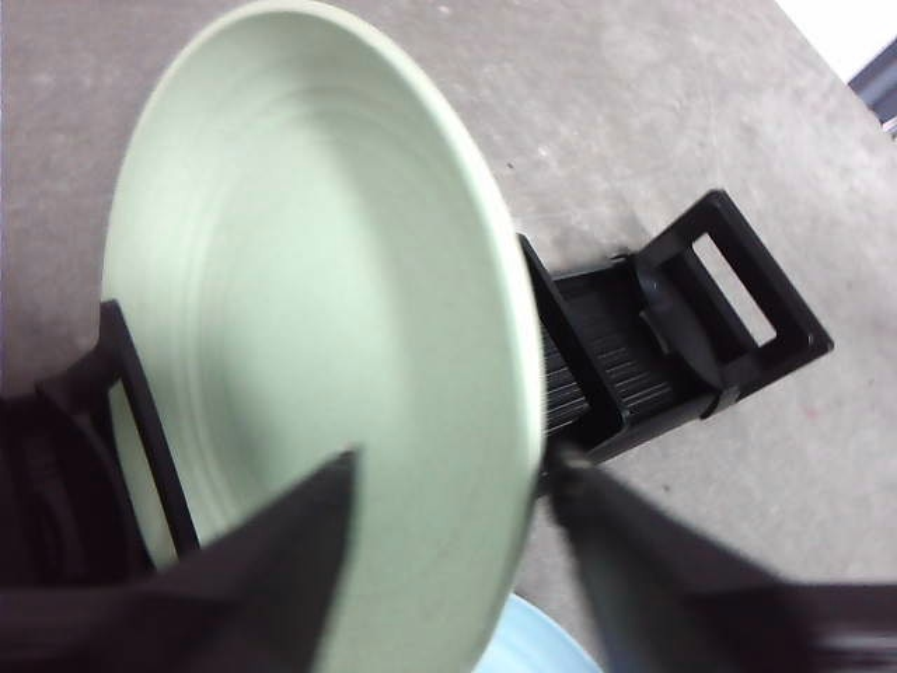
Q1. Is the pale green plate at (316, 274) higher or lower than the gripper's aim point in the wrist camera, and by what distance?
[1] 0.020 metres up [2] 0.020 metres down
A1. 1

Q2. How much more must the gripper move forward for its fingers to be level with the blue plate at (530, 644)?
[1] 0.937 metres [2] 0.443 metres [3] 0.099 metres [4] 0.210 metres
A2. 3

Q3. Compute the distance along the gripper's forward axis from the finger tips to the pale green plate at (316, 274).
[1] 0.162 metres [2] 0.080 metres [3] 0.328 metres
A3. 2

Q4. Looking at the image, is the pale green plate at (316, 274) situated on the gripper's left or right?
[1] right [2] left
A4. 2

Q5. how to center the jaws on the blue plate at (530, 644)? left or right, up or down, how much
[1] 0.031 metres to the right and 0.151 metres down [2] 0.031 metres to the left and 0.151 metres down [3] 0.031 metres to the left and 0.151 metres up [4] 0.031 metres to the right and 0.151 metres up
A5. 1

